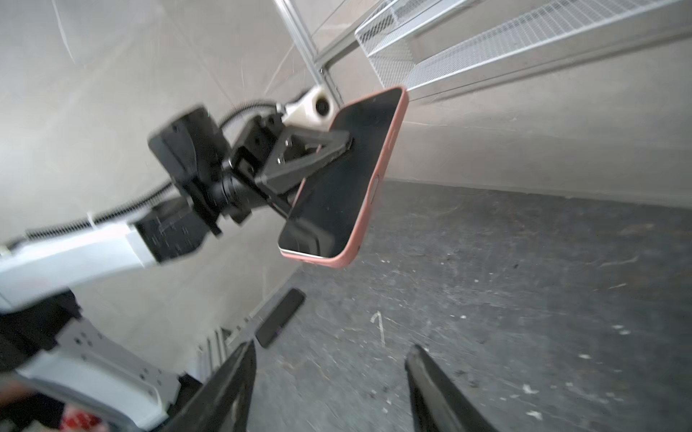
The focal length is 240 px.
Query: What's the depth to the phone seen at (349, 176)? Give it in millimetres. Tell me briefly.
Result: About 174 mm from the camera.
Query: depth check: the surface at (581, 67) vs the surface at (349, 199), which is farther
Tell me briefly.
Result: It's the surface at (581, 67).
Query: Check which of the surface at (544, 252) and the surface at (548, 14) is farther from the camera. Tell me briefly.
Result: The surface at (544, 252) lies farther out.
Query: Tell which is farther away: the surface at (133, 287) or the surface at (99, 99). Tell me briefly.
Result: I'd go with the surface at (133, 287).
Query: Straight-line distance, the surface at (581, 67) to the phone seen at (349, 176)? Give it in millimetres. Tell me briefly.
Result: About 434 mm apart.
Query: Please report the distance between the lens and the surface at (316, 121). Give it in millimetres. Tell me briefly.
Result: It's roughly 275 mm from the lens.
Query: Between the surface at (316, 121) and the surface at (133, 287), how far is it? Give it in millimetres. Tell me briefly.
Result: They're about 683 mm apart.
Query: Judging from the image, how far is the surface at (349, 199) from the surface at (544, 252)? Give it in millimetres. Tell me briefly.
Result: It's about 415 mm.
